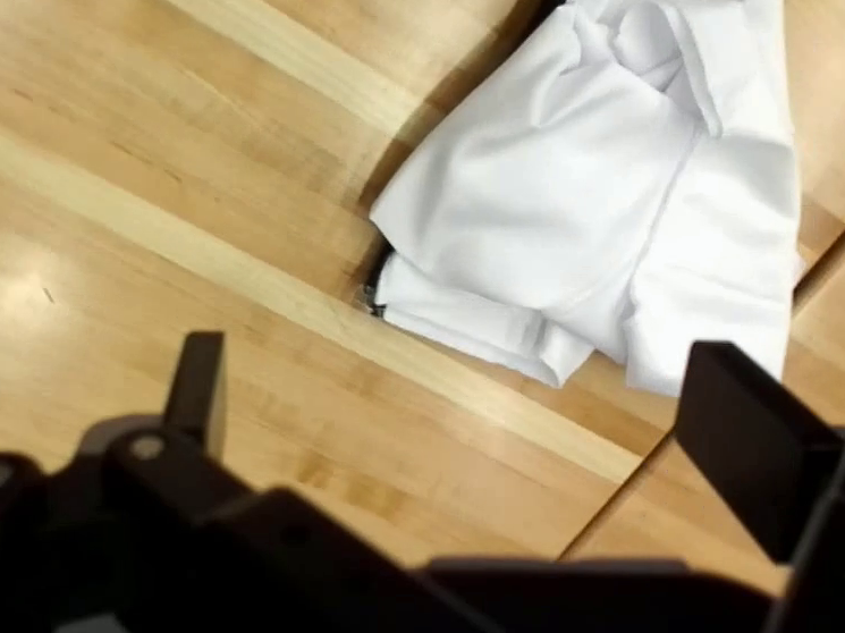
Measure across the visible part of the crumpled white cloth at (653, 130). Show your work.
Actual span: about 19.3 cm
Opposite edges: (449, 113), (794, 143)
Apparent span = sqrt((794 - 449)^2 + (143 - 113)^2) = 346 px
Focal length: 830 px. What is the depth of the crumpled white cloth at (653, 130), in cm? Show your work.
Depth = focal length * actual span / apparent span = 830 * 19.3 / 346 = 46.3 cm
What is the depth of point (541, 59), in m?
0.440
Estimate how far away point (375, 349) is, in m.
0.543
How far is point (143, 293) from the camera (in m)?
0.507
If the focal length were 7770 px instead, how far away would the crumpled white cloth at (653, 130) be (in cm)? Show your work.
Depth = focal length * actual span / apparent span = 7770 * 19.3 / 346 = 433.4 cm
